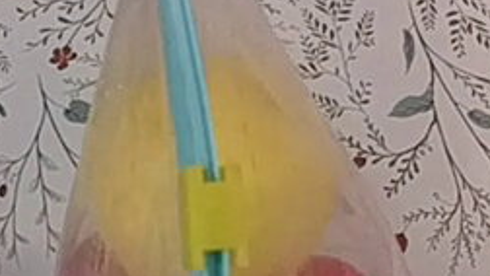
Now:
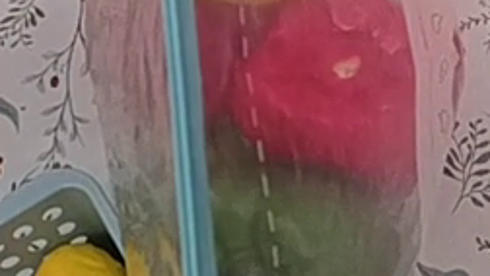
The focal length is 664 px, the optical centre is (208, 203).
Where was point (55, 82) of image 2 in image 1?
[3, 191]
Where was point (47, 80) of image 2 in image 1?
out of view
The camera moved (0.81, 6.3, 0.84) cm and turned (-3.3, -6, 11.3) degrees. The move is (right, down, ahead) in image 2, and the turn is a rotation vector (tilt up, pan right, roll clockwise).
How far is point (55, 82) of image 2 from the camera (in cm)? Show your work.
Same point in image 1: (3, 191)
Lens distortion: too large to triangulate
Depth ≈ 38.5 cm
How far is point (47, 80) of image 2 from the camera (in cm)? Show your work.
Same point in image 1: out of view, so can't triangulate
Depth ≈ 38.6 cm
